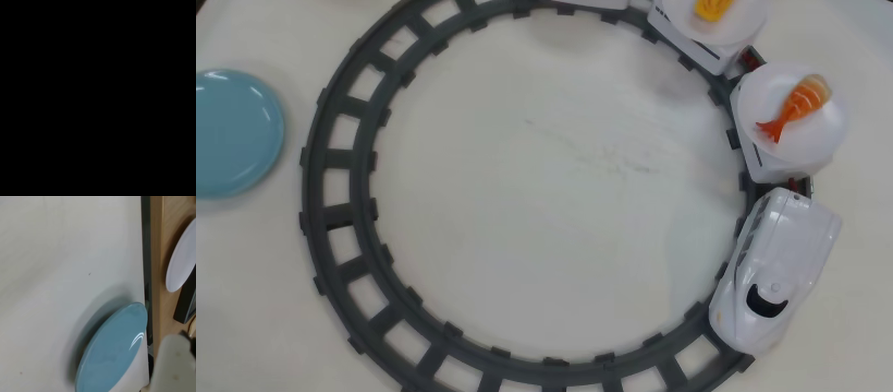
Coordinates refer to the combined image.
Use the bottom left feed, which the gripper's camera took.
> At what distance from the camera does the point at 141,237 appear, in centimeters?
27.6 cm.
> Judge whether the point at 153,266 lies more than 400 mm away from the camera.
No.
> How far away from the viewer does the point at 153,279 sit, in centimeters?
32.5 cm.
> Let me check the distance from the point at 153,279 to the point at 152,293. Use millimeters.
30 mm.
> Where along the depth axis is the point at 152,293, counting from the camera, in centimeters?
34.9 cm.
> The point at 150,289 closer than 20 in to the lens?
Yes.
